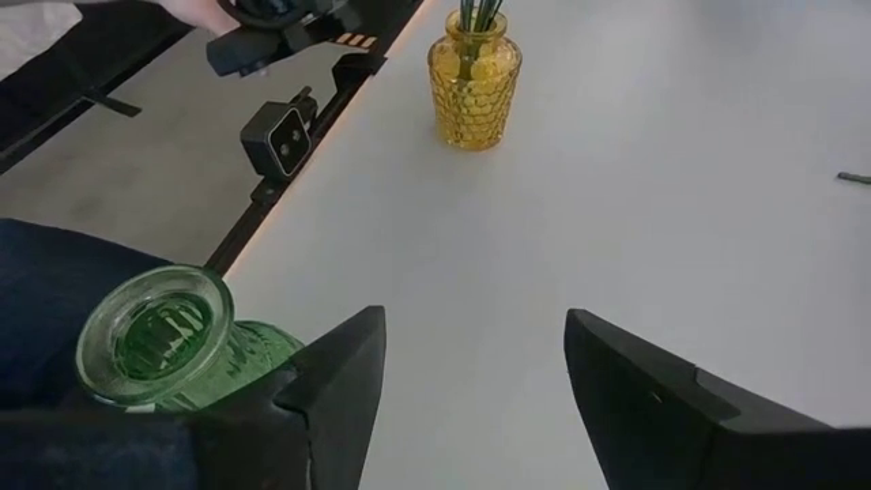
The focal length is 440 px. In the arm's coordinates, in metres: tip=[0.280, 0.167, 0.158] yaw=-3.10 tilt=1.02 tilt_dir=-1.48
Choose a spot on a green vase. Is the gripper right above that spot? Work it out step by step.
Green vase: pixel (165, 334)
Where the gripper would land: (477, 465)
Gap right in the picture ≈ -0.110 m
Gap up in the picture ≈ 0.017 m
Picture right, in the arm's axes = (cos(yaw), sin(yaw)) = (cos(-3.10), sin(-3.10)) = (-0.999, -0.042)
Picture up, in the arm's axes = (-sin(yaw), cos(yaw)) = (0.042, -0.999)
Move = gap right · picture right + gap up · picture up = -0.110 · (-0.999, -0.042) + 0.017 · (0.042, -0.999) = (0.111, -0.012) m
Goal = tip + move = (0.280, 0.167) + (0.111, -0.012) = (0.391, 0.155) m
Length of the move = √(0.111² + (-0.012)²) = 0.112 m
Lined up (within 0.02 m)? 0.112 ≥ 0.02, so no
